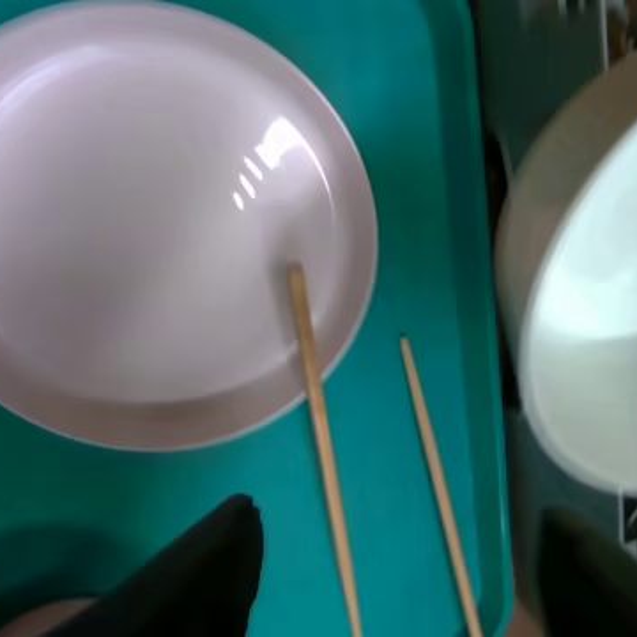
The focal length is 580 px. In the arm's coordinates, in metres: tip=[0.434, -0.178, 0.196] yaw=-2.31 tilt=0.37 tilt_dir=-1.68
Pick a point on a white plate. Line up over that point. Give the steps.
White plate: at (130, 167)
Going straight down, the gripper lands at: (277, 296)
Gap right in the image: about -0.060 m
Gap up in the image: about 0.060 m
Image right, in the arm's axes = (cos(yaw), sin(yaw)) = (cos(-2.31), sin(-2.31)) = (-0.674, -0.739)
Image up, in the arm's axes = (-sin(yaw), cos(yaw)) = (0.739, -0.674)
Move = gap right * image right + gap up * image up = -0.060 * (-0.674, -0.739) + 0.060 * (0.739, -0.674) = (0.085, 0.004) m
Goal = tip + move = (0.434, -0.178) + (0.085, 0.004) = (0.519, -0.174) m
Length of the move = sqrt(0.085^2 + 0.004^2) = 0.085 m
Lined up to begin with (within 0.02 m)? 0.085 >= 0.02, so no
